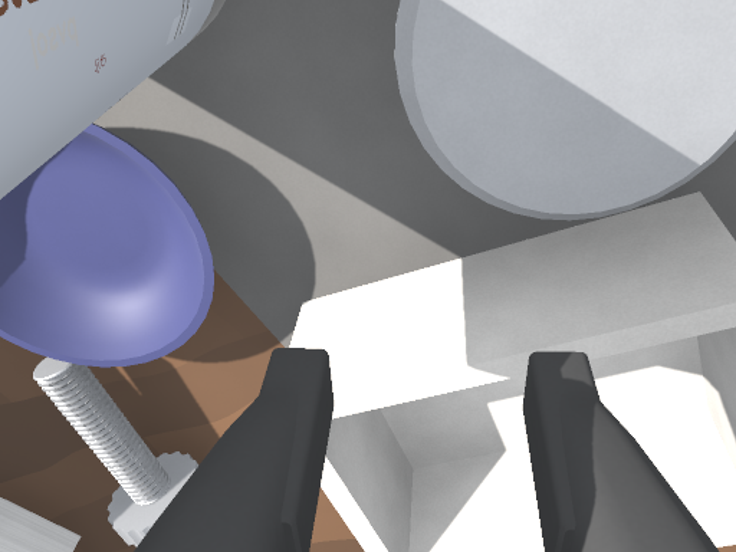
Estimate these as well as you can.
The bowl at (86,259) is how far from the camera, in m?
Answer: 0.219 m.
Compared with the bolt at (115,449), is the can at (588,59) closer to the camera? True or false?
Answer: True.
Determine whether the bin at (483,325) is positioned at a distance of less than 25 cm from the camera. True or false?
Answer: True.
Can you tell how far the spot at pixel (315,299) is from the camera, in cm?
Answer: 22.4 cm or so.
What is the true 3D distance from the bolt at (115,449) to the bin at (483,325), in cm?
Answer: Estimated: 15.0 cm.
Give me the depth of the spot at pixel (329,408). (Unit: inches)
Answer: It's roughly 3.9 in from the lens.
